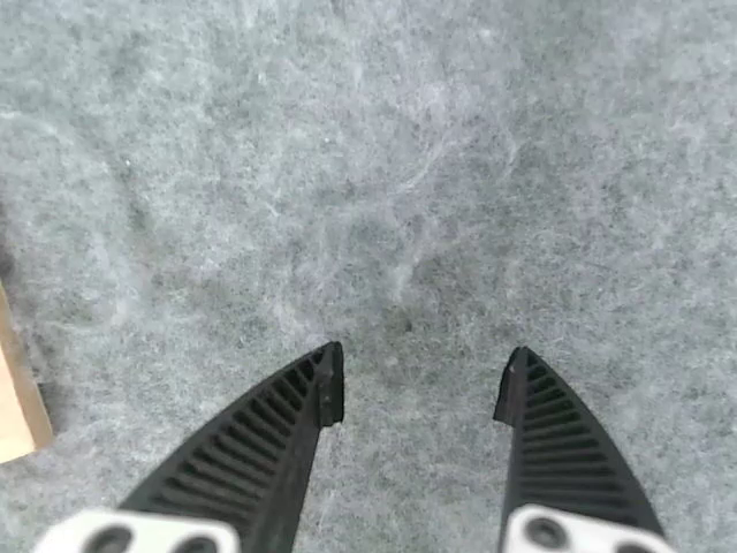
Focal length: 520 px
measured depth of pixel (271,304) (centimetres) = 15.1
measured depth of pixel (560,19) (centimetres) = 15.3
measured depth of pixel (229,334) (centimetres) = 15.1
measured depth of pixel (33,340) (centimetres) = 14.8
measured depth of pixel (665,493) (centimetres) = 15.7
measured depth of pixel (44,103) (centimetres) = 14.7
